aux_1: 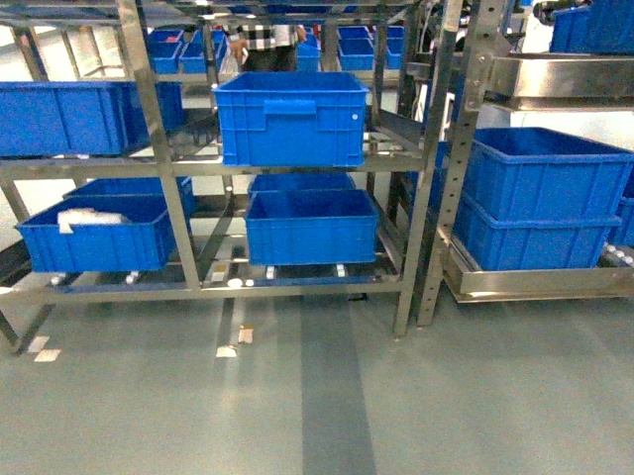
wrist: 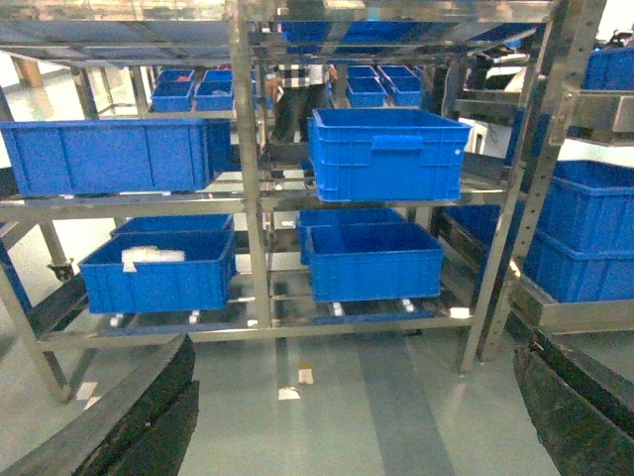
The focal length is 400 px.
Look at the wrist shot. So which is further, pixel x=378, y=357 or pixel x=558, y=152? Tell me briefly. Looks like pixel x=378, y=357.
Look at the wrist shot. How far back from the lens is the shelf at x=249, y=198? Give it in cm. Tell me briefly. That's 96.0cm.
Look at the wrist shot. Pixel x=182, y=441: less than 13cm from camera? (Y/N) Y
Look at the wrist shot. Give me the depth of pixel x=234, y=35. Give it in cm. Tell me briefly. That's 79.8cm.
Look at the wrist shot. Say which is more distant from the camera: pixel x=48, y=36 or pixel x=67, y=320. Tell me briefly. Pixel x=67, y=320 is further away.
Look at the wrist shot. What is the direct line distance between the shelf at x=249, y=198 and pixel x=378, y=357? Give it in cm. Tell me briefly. Roughly 79.7cm in a straight line.
